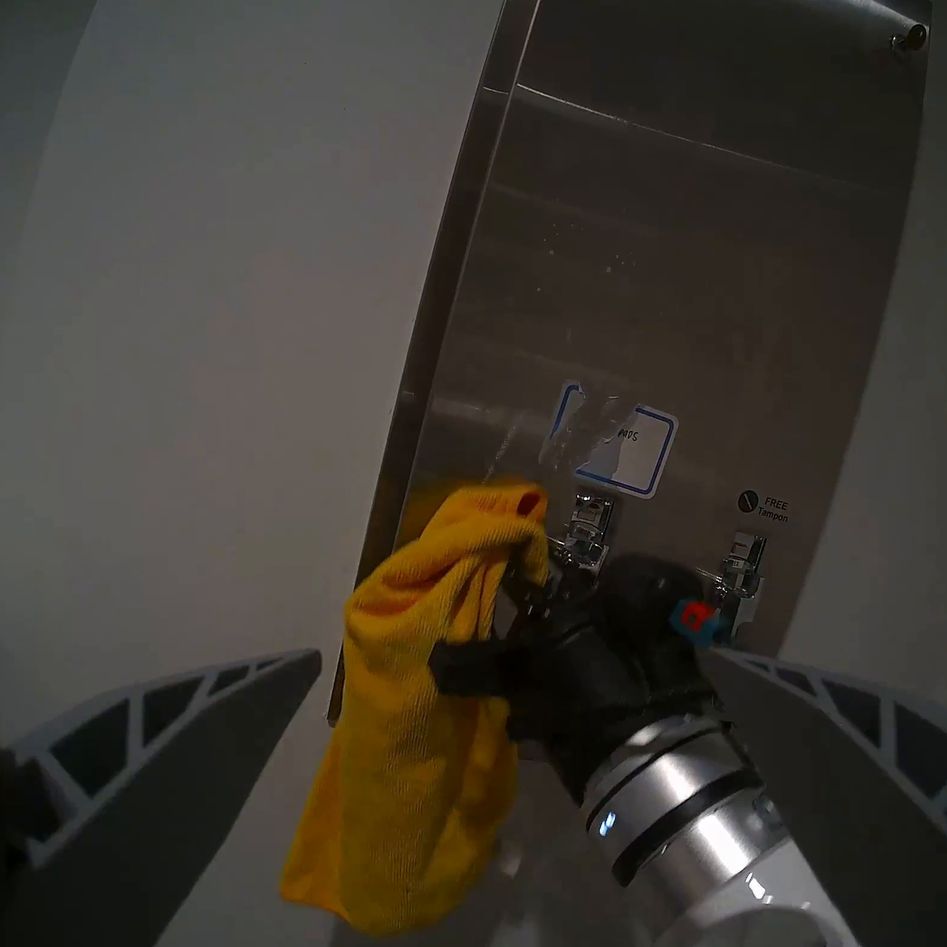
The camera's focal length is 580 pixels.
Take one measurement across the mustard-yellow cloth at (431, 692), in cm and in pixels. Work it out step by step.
Real span: about 26.5 cm
Edges: (375, 933), (480, 486)
Span in the image = sqrt((480 - 375)^2 + (933 - 486)^2) = 459 px
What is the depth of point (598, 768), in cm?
23.3
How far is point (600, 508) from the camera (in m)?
0.39
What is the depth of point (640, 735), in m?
0.23
